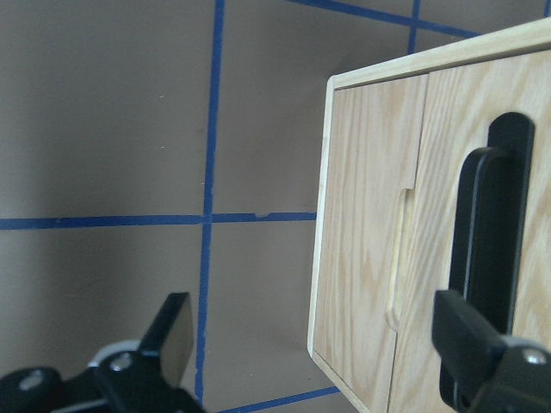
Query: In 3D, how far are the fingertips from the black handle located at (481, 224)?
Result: About 133 mm.
